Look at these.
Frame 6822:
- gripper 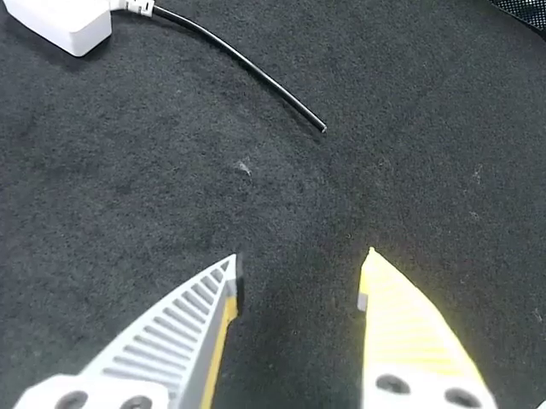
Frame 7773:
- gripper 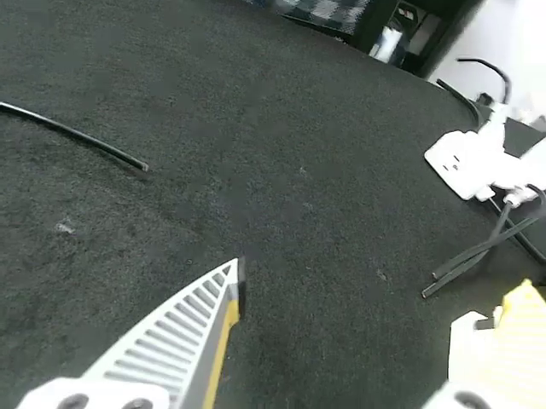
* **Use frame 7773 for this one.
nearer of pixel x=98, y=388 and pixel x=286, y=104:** Pixel x=98, y=388.
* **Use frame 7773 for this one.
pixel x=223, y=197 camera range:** 23.9 cm.
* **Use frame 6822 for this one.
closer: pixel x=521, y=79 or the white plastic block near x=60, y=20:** The white plastic block near x=60, y=20.
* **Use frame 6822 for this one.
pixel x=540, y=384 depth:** 19.5 cm.
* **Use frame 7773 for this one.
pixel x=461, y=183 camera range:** 30.1 cm.
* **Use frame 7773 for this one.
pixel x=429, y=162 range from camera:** 31.7 cm.
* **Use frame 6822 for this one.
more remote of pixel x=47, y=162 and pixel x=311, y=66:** Pixel x=311, y=66.
